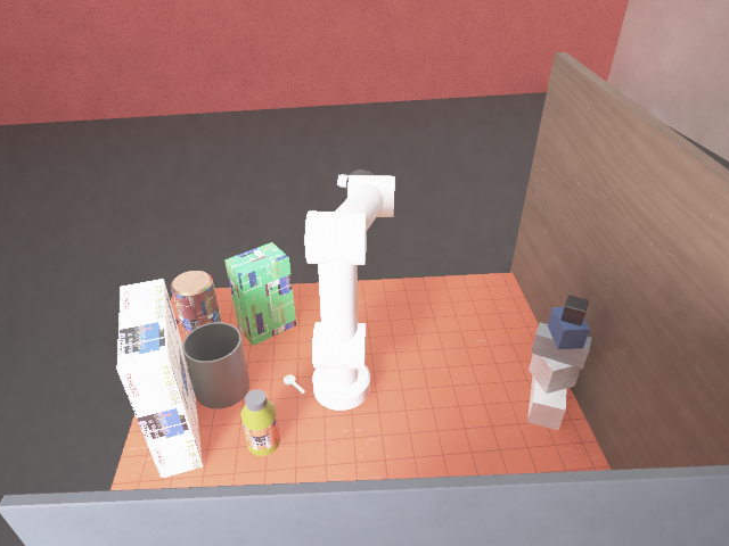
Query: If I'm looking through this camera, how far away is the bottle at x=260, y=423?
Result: approximately 78.2 cm
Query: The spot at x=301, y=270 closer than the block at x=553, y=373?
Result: no
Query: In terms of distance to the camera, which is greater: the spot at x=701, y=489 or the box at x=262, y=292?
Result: the box at x=262, y=292
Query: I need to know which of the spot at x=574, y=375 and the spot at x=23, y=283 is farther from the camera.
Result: the spot at x=23, y=283
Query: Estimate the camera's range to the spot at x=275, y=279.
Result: approximately 96.6 cm
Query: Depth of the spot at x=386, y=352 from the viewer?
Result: approximately 100.0 cm
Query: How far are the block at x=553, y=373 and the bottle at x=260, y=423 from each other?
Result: approximately 45.0 cm
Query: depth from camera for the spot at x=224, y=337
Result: approximately 92.0 cm
